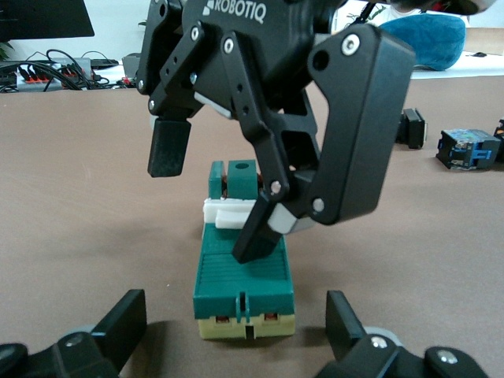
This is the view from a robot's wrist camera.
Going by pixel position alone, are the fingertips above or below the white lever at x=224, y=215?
Below

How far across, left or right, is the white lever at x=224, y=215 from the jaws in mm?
Left by 4 mm

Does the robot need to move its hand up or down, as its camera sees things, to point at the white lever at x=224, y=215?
Up

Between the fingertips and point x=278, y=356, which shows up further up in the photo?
The fingertips

